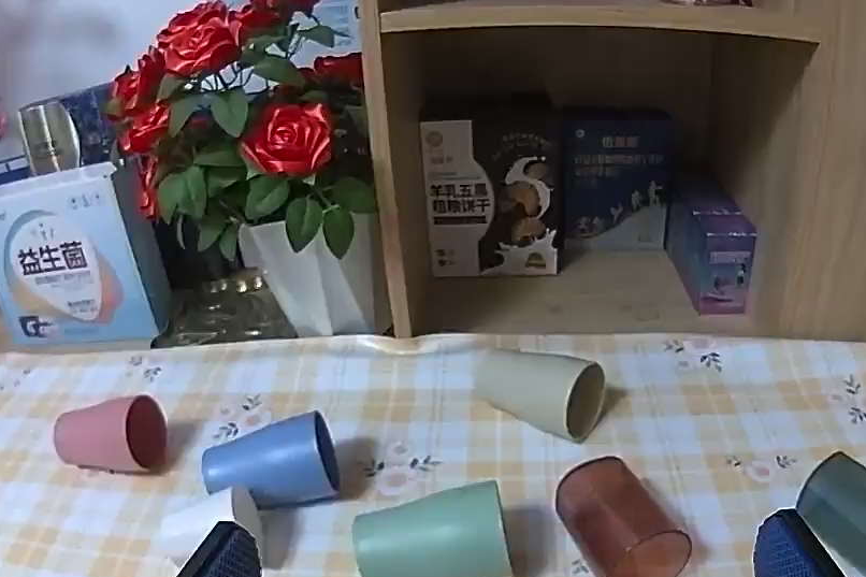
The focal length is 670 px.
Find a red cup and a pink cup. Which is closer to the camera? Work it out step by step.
Red cup: at (633, 548), depth: about 40.7 cm
Pink cup: at (120, 436), depth: about 51.3 cm
Depths: 40.7 < 51.3
Closer: red cup
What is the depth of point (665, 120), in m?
0.847
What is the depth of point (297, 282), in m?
0.676
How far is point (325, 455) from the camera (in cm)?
54.1
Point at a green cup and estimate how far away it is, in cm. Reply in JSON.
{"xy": [443, 538], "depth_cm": 42.8}
